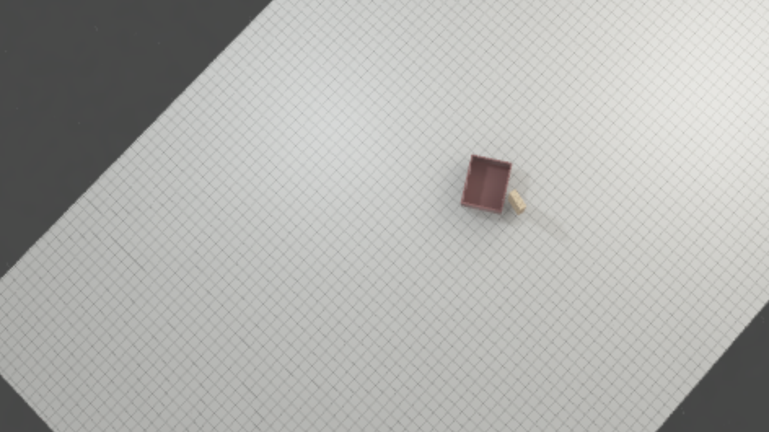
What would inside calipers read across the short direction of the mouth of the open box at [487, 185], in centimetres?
about 6.2cm

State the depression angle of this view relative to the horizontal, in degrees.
about 80 deg

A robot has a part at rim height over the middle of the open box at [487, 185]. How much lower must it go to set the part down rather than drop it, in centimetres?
about 3.3cm

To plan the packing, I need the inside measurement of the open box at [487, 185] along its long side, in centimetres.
about 7.6cm

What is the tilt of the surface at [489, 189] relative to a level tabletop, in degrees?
about 0 deg

